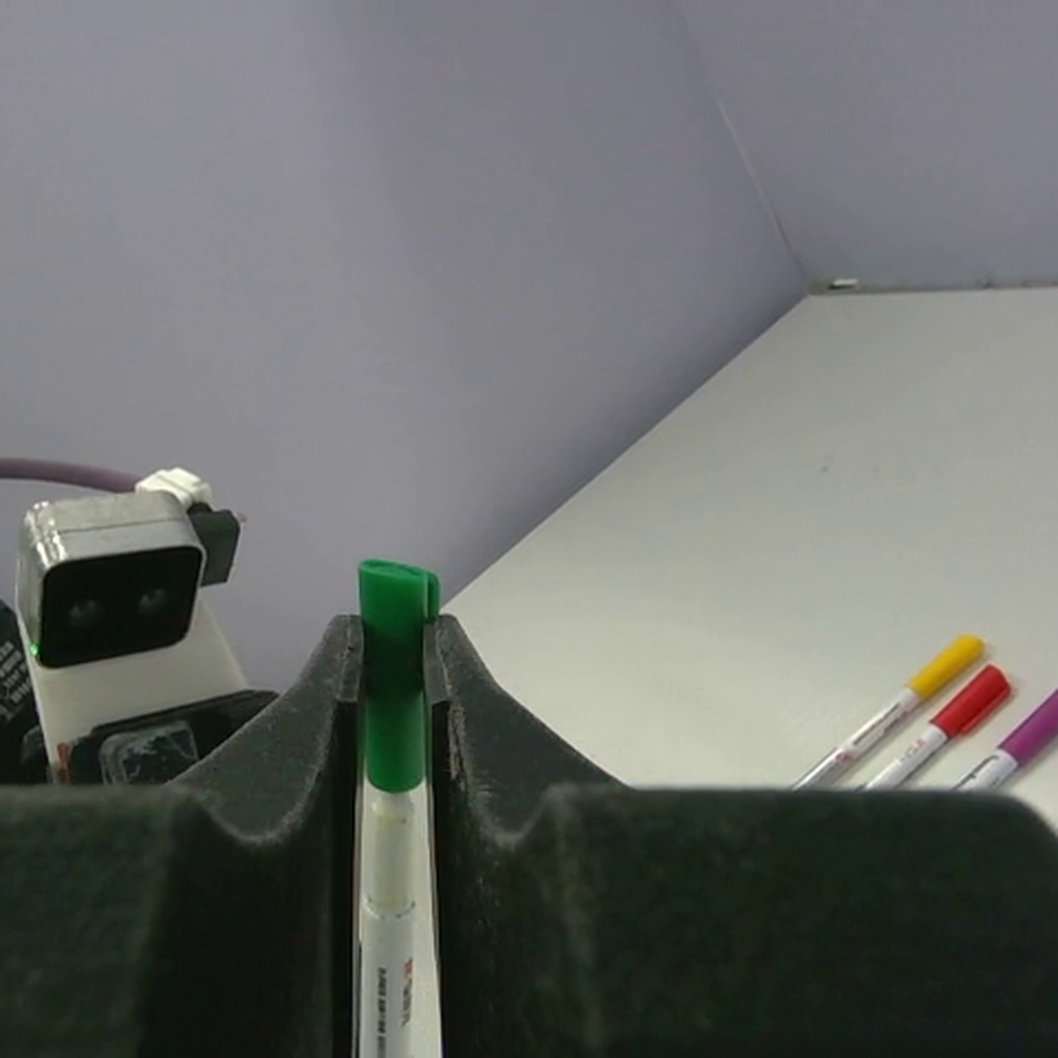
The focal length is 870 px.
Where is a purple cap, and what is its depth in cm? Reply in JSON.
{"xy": [1045, 721], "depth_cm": 36.9}
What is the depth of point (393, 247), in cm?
75.9
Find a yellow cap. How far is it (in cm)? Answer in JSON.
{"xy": [964, 651], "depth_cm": 42.1}
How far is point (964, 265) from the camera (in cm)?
71.6
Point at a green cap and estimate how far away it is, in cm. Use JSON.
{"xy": [400, 596], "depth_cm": 13.9}
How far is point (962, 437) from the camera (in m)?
0.556
